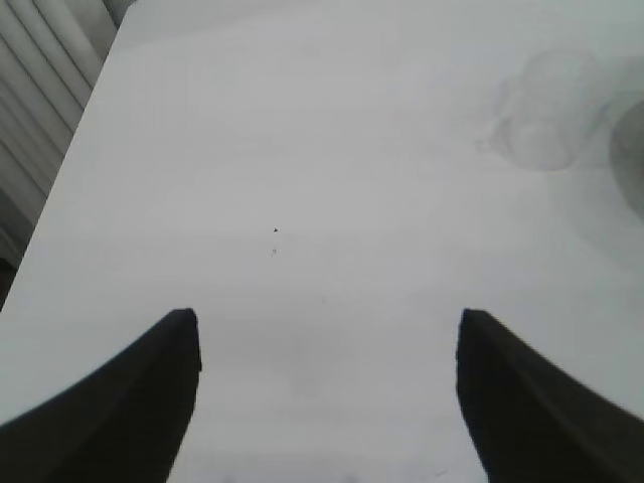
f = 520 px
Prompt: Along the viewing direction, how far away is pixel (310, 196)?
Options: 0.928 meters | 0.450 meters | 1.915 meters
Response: 0.450 meters

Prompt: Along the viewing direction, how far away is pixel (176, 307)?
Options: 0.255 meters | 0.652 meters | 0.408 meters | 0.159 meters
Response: 0.408 meters

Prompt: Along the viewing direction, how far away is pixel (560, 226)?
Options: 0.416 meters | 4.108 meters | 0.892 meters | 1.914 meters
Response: 0.416 meters

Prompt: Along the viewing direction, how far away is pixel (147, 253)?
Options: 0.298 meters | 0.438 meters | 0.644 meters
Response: 0.438 meters

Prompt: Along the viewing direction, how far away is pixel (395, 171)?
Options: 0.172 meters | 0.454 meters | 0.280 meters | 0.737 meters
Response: 0.454 meters

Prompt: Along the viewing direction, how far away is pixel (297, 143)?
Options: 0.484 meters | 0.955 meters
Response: 0.484 meters

